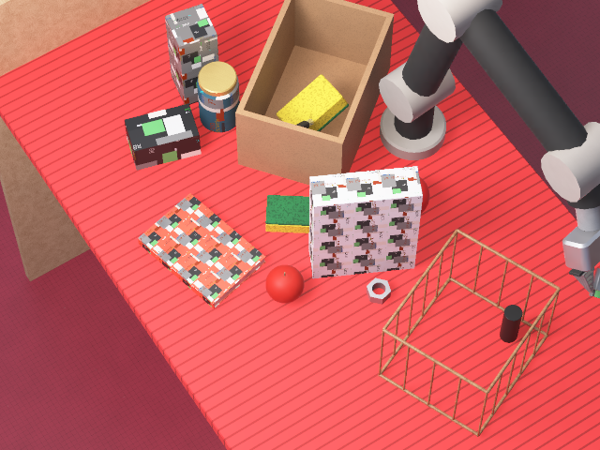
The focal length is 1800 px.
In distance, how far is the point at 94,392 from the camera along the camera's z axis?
3951 millimetres

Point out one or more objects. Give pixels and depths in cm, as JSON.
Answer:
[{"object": "sponge", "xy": [314, 105], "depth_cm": 330.6}, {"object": "box", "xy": [189, 48], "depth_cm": 325.4}]

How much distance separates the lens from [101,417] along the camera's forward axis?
3.921 m

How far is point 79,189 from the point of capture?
3.310m

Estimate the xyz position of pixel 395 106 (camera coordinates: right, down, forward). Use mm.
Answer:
(171, -213, 3237)

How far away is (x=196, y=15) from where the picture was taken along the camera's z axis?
3272 mm

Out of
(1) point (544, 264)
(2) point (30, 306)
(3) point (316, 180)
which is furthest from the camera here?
(2) point (30, 306)

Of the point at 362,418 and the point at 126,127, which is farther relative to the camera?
the point at 126,127

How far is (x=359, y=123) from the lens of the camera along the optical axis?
10.760 feet

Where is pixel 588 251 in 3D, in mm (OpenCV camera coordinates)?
(480, 44, 2997)

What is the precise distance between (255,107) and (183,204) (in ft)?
0.727

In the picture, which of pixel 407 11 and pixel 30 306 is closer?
pixel 30 306

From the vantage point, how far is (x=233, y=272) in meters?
3.200

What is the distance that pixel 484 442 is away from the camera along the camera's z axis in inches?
120.37

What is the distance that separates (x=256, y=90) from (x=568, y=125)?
0.613 m

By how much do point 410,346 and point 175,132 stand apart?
25.47 inches

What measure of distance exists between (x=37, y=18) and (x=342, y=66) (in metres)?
0.585

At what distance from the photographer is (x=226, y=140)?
336.5cm
